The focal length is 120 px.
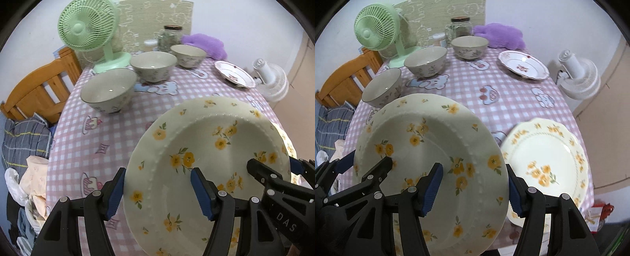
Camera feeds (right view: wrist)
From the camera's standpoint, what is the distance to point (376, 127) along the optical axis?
12.0 centimetres

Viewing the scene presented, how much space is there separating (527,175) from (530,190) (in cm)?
14.3

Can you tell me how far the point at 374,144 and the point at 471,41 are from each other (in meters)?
0.43

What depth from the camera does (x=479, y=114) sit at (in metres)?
0.26

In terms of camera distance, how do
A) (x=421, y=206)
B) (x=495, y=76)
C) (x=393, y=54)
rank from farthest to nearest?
1. (x=393, y=54)
2. (x=495, y=76)
3. (x=421, y=206)

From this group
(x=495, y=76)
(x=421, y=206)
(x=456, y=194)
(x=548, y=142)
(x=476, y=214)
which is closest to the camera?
(x=421, y=206)

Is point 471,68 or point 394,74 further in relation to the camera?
point 471,68

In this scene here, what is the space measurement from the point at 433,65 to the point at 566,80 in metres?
0.67

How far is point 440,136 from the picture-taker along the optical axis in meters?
0.12

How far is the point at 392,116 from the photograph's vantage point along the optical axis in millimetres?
121

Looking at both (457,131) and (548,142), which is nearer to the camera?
(457,131)

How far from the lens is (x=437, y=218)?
0.333 ft

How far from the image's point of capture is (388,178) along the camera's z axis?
0.393ft

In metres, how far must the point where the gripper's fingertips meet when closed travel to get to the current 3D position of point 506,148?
0.08

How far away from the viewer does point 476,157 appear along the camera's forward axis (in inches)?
3.97

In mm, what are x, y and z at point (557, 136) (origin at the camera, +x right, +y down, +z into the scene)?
(180, 4, 209)

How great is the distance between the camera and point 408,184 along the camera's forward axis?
0.392ft

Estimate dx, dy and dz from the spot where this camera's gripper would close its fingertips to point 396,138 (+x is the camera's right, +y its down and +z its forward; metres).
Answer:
(-0.096, -0.033, 0.002)

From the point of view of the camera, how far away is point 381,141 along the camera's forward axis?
126 mm

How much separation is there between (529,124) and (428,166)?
0.601ft

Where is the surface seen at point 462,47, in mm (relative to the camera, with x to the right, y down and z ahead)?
(-27, -251, 281)

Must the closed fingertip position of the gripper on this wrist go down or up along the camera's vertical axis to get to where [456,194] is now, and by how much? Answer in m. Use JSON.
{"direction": "down", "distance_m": 0.023}

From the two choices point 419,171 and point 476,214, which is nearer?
point 476,214

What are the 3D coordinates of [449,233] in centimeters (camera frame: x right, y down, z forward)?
(-2.2, 9.9, 9.1)

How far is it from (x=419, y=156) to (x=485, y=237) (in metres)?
0.11

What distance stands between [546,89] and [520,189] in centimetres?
34.5

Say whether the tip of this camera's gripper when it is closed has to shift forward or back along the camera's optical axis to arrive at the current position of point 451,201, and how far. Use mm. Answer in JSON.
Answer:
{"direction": "back", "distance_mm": 20}
